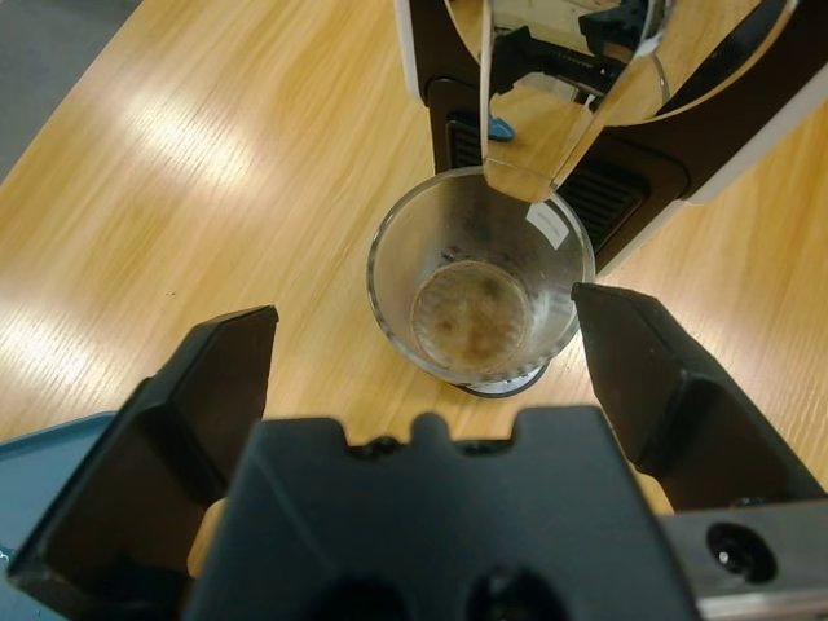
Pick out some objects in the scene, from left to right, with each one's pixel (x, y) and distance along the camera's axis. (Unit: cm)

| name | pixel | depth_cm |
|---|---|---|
| blue tray | [34, 467] | 22.5 |
| coffee machine | [634, 113] | 8.6 |

